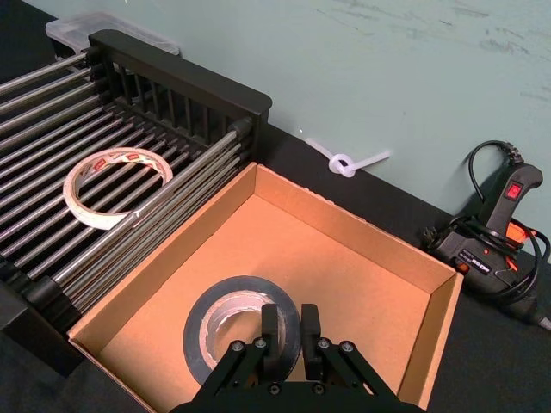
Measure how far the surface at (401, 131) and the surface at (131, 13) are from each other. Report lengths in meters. 0.389 meters
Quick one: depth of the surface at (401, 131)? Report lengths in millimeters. 324 millimeters
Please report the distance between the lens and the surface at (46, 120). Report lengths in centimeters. 33.9 centimeters
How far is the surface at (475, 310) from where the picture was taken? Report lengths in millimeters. 283 millimeters
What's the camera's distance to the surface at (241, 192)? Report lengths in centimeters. 31.5 centimeters
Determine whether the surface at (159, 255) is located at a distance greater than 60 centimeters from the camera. nope
